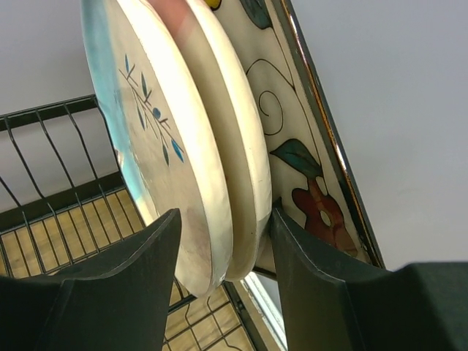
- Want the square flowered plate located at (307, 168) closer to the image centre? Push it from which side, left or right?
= right
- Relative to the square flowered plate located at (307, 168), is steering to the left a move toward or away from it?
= away from
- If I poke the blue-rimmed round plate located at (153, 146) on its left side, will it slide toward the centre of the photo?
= yes
